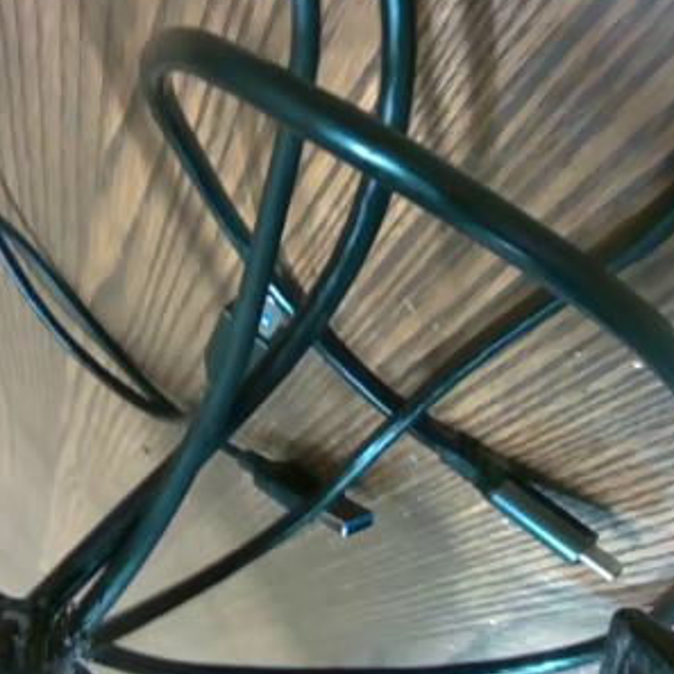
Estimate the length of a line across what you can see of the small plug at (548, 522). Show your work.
Actual size ≈ 3.2 cm
Opposite edges: (495, 482), (618, 574)
Apparent size = √((618 - 495)² + (574 - 482)²) = 154 px
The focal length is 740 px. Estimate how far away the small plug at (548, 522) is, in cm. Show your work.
Distance from the camera = focal length · actual size / apparent size = 740 · 3.2 / 154 = 15.4 cm
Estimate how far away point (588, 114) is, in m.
0.103
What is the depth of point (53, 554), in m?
0.619
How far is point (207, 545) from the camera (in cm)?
33.0
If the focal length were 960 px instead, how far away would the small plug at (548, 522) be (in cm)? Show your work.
Distance from the camera = focal length · actual size / apparent size = 960 · 3.2 / 154 = 19.9 cm
